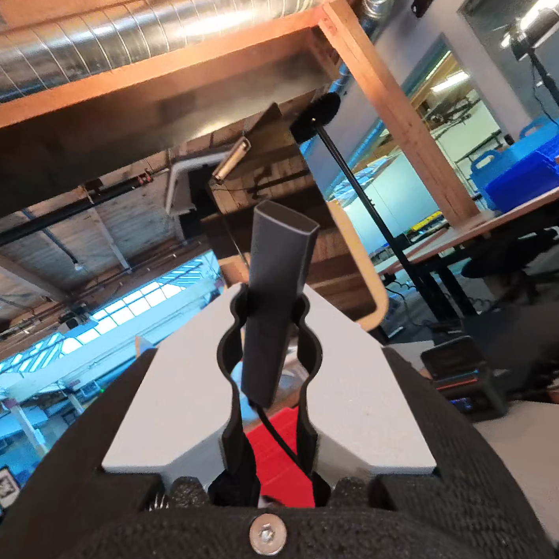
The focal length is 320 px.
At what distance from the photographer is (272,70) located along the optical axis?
296.2cm

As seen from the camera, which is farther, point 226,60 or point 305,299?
point 226,60

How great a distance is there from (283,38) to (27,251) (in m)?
3.878

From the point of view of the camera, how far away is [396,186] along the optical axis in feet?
16.254

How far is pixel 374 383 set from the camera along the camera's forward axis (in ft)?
0.265

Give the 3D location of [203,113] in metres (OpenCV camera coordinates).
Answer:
(-0.596, -1.255, 2.617)

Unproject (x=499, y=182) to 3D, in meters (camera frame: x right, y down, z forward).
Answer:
(1.051, -0.447, 1.614)

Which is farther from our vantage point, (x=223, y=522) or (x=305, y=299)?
(x=305, y=299)

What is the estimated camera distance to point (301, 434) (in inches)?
2.81

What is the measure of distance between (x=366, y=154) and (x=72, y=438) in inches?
214.80

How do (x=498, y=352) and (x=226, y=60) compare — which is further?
(x=226, y=60)

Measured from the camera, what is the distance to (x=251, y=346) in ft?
0.471

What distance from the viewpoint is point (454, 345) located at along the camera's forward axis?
43.2 cm

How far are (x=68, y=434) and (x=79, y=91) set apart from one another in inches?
108.55

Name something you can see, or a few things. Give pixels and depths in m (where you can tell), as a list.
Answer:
- table (548,509): 0.244 m
- dark grey USB hub (273,304): 0.126 m
- red box (278,460)

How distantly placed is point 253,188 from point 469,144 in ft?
13.618

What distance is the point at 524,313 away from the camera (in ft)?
1.536

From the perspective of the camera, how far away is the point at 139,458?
6.1cm
